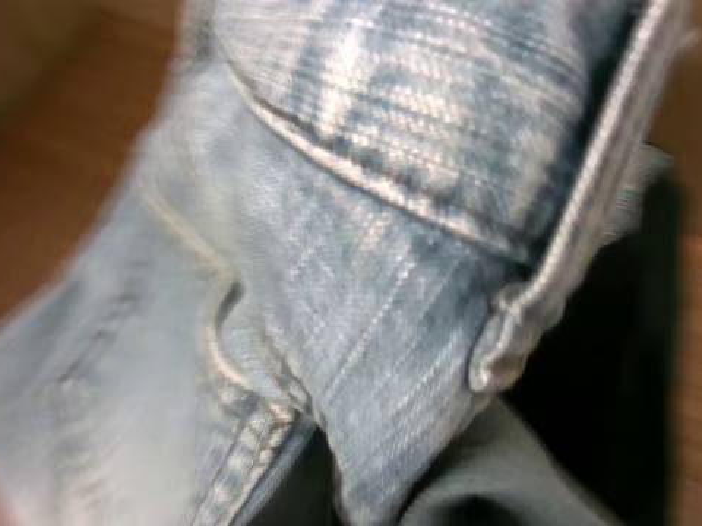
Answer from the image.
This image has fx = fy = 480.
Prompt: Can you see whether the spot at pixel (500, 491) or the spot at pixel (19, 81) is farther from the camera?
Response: the spot at pixel (19, 81)

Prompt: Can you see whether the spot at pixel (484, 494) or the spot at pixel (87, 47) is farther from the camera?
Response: the spot at pixel (87, 47)

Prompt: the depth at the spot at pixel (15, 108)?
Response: approx. 37 cm

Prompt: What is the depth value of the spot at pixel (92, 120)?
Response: approx. 35 cm

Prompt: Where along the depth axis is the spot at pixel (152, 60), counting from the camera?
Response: approx. 37 cm

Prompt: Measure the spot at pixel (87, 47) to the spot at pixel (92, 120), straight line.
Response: approx. 8 cm

